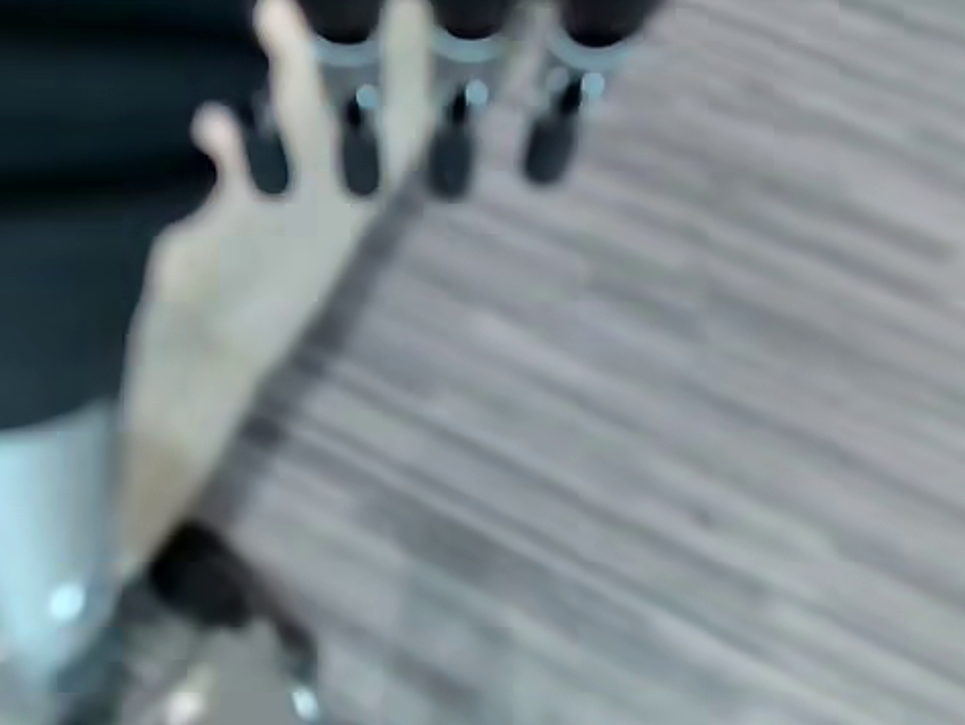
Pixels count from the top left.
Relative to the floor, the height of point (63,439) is 47.5 centimeters.
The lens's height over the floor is 68.6 centimeters.
